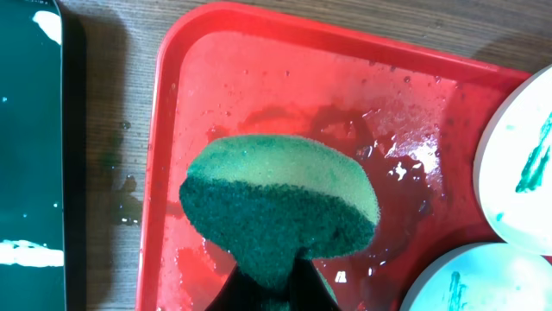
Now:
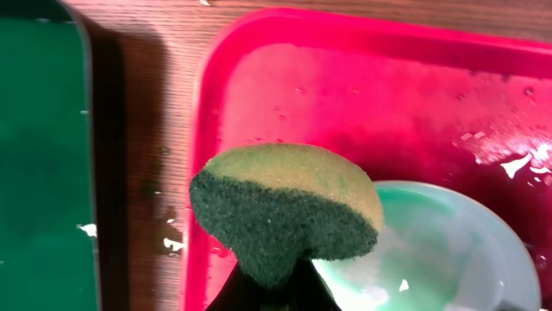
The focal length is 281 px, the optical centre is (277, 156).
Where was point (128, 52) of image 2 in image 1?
[89, 33]
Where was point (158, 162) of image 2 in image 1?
[118, 136]
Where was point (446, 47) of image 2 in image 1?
[351, 44]
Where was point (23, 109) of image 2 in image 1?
out of view
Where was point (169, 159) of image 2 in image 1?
[129, 132]
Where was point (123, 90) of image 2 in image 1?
[84, 67]
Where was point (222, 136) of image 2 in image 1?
[180, 108]
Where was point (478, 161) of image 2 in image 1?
[378, 130]
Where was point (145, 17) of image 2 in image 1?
[107, 3]
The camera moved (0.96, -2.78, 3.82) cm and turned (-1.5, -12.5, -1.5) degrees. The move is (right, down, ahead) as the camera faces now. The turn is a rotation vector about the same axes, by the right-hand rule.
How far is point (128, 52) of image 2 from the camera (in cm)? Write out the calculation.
Same point in image 1: (89, 33)
Lens distortion: small
Without the rotation = (89, 33) rotated by (1.5, 12.5, 1.5) degrees = (169, 34)
Disparity in x = 169 - 128 = 41 px
Pixels from centre = 169 - 277 = -108 px
Depth = (focal length * move right - pixels from centre * move ahead) / disparity = (281 * 0.96 - (-108) * 3.82) / 41 = (269.76 - (-412.56)) / 41 = 682.32 / 41 = 16.6 cm
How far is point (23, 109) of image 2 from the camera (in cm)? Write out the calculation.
Same point in image 1: out of view, so can't triangulate
Depth: about 18.2 cm
